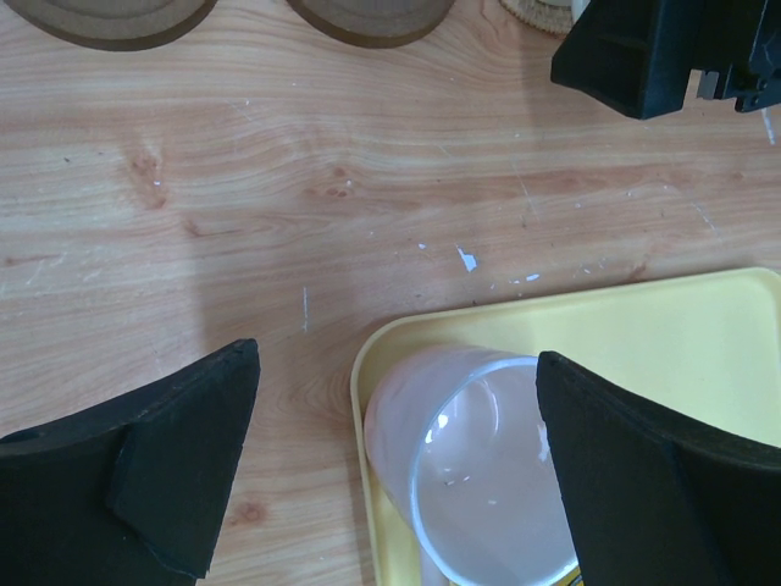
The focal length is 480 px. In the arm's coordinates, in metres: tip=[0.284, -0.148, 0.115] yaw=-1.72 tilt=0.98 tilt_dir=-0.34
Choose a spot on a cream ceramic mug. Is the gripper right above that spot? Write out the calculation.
Cream ceramic mug: at (454, 427)
Going straight down, the gripper lands at: (344, 346)
Error right in the image ~ 0.060 m
Error up in the image ~ -0.043 m
Image right, in the arm's axes = (cos(yaw), sin(yaw)) = (cos(-1.72), sin(-1.72)) = (-0.149, -0.989)
Image up, in the arm's axes = (-sin(yaw), cos(yaw)) = (0.989, -0.149)
Move = error right * image right + error up * image up = 0.060 * (-0.149, -0.989) + (-0.043) * (0.989, -0.149) = (-0.051, -0.053) m
Target = tip + move = (0.284, -0.148) + (-0.051, -0.053) = (0.233, -0.201) m
Distance to move = sqrt((-0.051)**2 + (-0.053)**2) = 0.074 m
Lined up (within 0.02 m)? 0.074 >= 0.02, so no
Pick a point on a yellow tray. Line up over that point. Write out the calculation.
Yellow tray: at (690, 342)
Going straight down, the gripper lands at: (344, 346)
Error right in the image ~ 0.226 m
Error up in the image ~ 0.006 m
Image right, in the arm's axes = (cos(yaw), sin(yaw)) = (cos(-1.72), sin(-1.72)) = (-0.149, -0.989)
Image up, in the arm's axes = (-sin(yaw), cos(yaw)) = (0.989, -0.149)
Move = error right * image right + error up * image up = 0.226 * (-0.149, -0.989) + 0.006 * (0.989, -0.149) = (-0.028, -0.224) m
Target = tip + move = (0.284, -0.148) + (-0.028, -0.224) = (0.256, -0.372) m
Distance to move = sqrt((-0.028)**2 + (-0.224)**2) = 0.226 m
Lined up before moving (within 0.02 m)? 0.226 >= 0.02, so no
